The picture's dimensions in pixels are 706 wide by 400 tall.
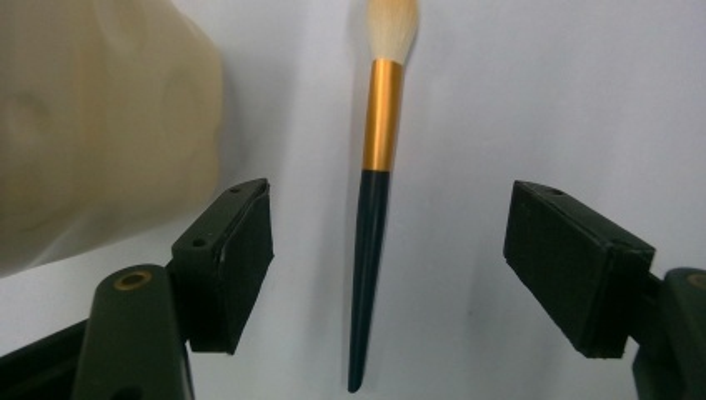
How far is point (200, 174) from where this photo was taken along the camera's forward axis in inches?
5.34

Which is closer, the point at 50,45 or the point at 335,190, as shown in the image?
the point at 50,45

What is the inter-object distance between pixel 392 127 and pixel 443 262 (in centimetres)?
6.7

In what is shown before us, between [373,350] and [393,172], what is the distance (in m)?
0.086

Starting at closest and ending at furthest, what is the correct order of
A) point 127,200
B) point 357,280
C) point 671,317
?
1. point 671,317
2. point 127,200
3. point 357,280

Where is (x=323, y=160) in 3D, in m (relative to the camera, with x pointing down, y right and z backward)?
(-0.018, -0.013, -0.166)

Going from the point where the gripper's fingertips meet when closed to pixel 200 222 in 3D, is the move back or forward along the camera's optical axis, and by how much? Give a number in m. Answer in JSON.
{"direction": "back", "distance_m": 0.032}

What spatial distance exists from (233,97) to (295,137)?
0.033m

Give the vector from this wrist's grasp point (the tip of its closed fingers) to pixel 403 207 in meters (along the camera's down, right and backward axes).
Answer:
(-0.003, 0.014, -0.055)

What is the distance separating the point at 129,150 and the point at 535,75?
0.160 m

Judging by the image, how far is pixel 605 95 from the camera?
6.28 inches

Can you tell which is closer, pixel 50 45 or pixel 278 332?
pixel 50 45

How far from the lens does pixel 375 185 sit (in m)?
0.155

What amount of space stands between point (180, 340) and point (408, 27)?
0.140 m

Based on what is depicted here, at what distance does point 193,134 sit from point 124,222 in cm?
4.1

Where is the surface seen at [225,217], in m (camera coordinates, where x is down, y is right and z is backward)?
(0.004, -0.028, -0.082)

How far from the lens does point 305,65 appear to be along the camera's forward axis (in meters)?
0.162

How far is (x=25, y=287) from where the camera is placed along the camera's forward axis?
0.579ft

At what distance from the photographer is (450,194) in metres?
0.166

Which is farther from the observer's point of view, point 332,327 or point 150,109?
point 332,327

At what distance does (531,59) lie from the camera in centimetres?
15.9

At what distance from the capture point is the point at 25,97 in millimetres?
63

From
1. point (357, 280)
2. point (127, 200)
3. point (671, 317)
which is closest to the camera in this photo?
point (671, 317)

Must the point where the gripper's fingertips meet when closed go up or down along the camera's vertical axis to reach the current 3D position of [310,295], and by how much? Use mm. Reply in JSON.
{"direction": "down", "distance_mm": 39}

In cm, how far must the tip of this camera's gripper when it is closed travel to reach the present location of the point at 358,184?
5.7

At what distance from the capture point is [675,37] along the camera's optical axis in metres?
0.156

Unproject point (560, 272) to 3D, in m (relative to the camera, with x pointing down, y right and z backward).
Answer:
(0.017, 0.049, -0.083)
